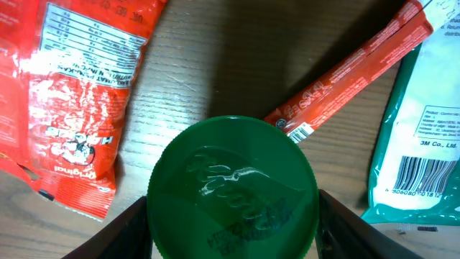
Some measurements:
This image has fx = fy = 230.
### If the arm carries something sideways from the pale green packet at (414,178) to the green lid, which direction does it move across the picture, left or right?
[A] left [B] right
[A] left

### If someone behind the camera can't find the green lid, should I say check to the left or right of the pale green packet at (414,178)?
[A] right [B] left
[B] left

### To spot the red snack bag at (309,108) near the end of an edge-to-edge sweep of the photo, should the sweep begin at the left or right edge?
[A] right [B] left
[B] left

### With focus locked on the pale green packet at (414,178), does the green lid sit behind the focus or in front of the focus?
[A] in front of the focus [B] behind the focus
[A] in front of the focus

